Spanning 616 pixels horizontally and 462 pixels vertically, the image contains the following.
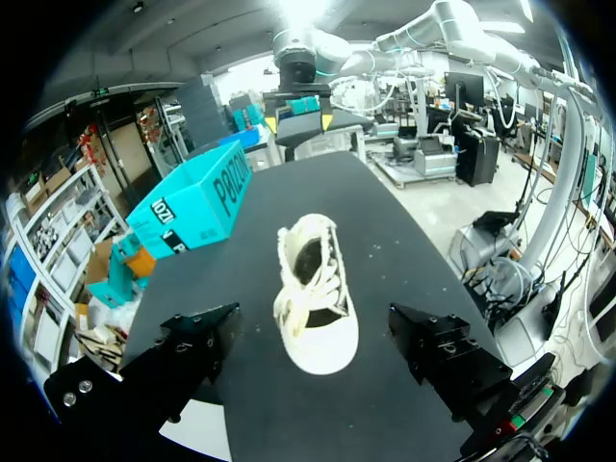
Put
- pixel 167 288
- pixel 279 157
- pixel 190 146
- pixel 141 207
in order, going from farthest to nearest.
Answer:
pixel 190 146 → pixel 279 157 → pixel 141 207 → pixel 167 288

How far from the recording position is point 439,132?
1.857 m

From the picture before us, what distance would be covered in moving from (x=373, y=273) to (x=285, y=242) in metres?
0.148

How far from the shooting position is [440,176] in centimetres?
175.5

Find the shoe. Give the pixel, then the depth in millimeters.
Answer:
(312, 299), 212 millimeters

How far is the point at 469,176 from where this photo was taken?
1.617 meters

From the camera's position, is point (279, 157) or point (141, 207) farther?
point (279, 157)

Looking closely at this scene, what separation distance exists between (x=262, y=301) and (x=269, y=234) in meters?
0.171

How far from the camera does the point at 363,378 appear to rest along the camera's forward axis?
194 mm

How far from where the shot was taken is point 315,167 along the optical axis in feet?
2.221

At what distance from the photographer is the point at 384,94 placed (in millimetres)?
2913

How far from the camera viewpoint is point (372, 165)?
7.550 feet

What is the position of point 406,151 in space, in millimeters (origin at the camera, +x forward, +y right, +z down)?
(2079, 1095, -1007)

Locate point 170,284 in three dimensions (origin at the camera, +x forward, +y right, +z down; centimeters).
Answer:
(38.2, -33.6, 11.2)

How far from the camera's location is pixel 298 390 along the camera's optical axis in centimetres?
19.7

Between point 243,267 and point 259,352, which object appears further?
point 243,267

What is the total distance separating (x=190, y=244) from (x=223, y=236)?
0.104m

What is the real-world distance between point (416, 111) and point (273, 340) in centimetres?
237.9
